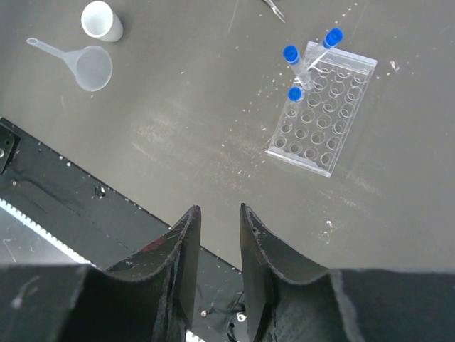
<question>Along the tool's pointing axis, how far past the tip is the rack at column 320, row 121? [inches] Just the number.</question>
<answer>7.3</answer>
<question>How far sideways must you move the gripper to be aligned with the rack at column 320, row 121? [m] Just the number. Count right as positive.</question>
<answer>+0.118</answer>
